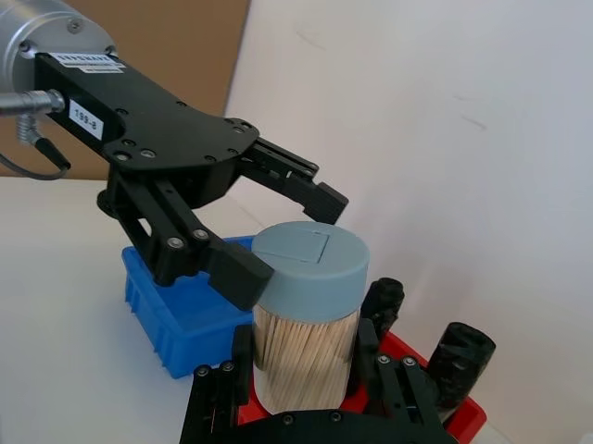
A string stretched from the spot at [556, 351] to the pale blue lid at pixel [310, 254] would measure 44.9 cm.
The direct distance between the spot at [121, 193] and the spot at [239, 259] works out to 5.0 cm.
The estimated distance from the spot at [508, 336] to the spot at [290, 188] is 42.0 cm.
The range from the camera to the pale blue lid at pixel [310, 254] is 13.4 cm.
